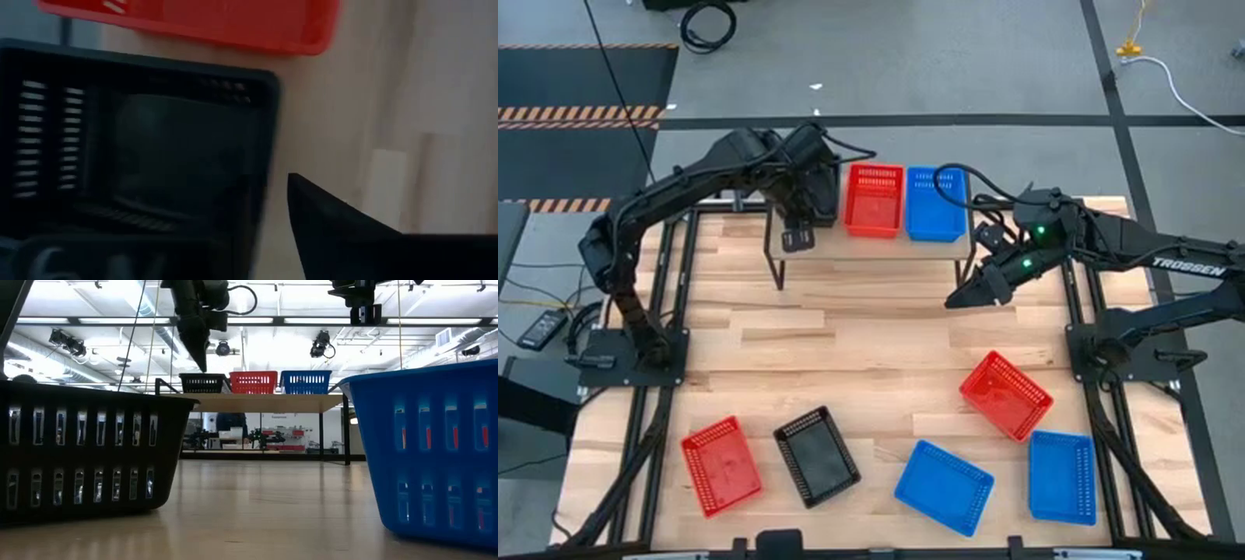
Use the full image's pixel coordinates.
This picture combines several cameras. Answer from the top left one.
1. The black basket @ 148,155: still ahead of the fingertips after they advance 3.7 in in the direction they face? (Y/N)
Y.
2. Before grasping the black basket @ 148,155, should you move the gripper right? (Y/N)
N.
